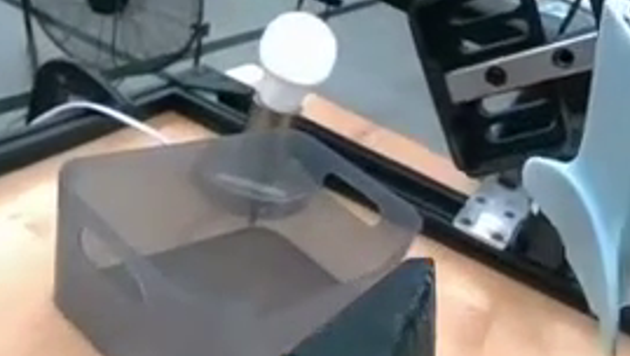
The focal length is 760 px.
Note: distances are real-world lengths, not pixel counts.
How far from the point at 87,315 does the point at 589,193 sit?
0.380 meters

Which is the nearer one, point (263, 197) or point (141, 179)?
point (141, 179)

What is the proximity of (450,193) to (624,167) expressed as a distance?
2.026ft

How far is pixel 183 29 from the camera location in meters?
2.549

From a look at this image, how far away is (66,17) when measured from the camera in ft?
8.492

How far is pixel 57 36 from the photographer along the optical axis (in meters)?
2.622

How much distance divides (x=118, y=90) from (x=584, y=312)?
43.4 centimetres

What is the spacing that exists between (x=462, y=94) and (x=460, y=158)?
0.020 meters

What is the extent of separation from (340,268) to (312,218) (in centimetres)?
4.9

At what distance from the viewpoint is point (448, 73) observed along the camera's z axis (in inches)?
8.56

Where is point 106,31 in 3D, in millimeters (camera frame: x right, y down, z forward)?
(-642, -468, 2573)

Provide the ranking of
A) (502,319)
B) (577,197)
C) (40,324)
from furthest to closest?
(502,319), (40,324), (577,197)

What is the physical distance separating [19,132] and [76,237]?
0.624 feet

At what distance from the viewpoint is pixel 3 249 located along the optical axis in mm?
501

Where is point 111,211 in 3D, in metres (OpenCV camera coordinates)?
(-0.115, 0.019, 0.476)

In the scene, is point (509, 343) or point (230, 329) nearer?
point (230, 329)

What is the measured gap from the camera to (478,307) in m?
0.583

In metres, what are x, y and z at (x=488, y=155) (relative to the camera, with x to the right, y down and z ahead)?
(0.052, -0.007, 0.223)

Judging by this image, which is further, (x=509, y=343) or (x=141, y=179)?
(x=509, y=343)

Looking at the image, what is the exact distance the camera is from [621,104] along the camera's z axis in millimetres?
92

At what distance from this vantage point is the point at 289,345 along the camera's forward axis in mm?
457

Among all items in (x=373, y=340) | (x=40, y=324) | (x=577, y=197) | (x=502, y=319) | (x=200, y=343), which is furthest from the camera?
(x=502, y=319)

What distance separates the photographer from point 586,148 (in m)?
0.103
